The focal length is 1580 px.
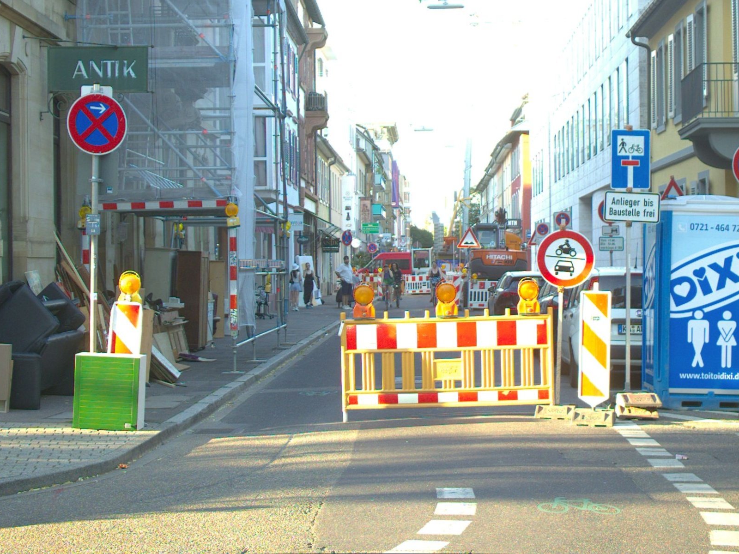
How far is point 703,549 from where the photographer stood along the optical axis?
864 cm

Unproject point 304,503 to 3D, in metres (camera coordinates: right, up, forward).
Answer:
(-0.42, -1.44, 10.15)

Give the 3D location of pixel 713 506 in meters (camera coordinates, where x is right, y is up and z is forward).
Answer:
(2.23, -1.48, 10.28)

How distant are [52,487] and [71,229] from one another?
35.8 feet

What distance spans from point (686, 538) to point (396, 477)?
9.74ft

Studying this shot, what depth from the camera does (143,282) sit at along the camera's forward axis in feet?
77.4

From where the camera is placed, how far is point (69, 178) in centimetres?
2276

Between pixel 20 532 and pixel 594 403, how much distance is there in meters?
9.46

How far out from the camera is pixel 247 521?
937 cm

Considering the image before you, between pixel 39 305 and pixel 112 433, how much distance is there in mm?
2966

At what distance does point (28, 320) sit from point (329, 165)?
55.1 metres

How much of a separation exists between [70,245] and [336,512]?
40.1 ft

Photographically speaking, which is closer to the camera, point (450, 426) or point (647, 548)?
point (647, 548)

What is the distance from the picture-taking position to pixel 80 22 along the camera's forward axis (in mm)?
22441

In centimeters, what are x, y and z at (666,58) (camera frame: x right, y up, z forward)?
(796, 581, 4240)

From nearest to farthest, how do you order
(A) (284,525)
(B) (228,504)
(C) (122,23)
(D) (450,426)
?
(A) (284,525)
(B) (228,504)
(D) (450,426)
(C) (122,23)

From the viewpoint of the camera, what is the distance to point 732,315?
55.1 ft

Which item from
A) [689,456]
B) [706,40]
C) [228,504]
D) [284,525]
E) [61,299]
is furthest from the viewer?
[706,40]

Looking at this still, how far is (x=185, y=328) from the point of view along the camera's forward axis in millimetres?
24868

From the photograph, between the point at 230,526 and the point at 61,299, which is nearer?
the point at 230,526

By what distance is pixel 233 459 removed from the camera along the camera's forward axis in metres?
13.1

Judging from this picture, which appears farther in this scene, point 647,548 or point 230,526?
point 230,526

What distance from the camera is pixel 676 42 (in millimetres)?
40050
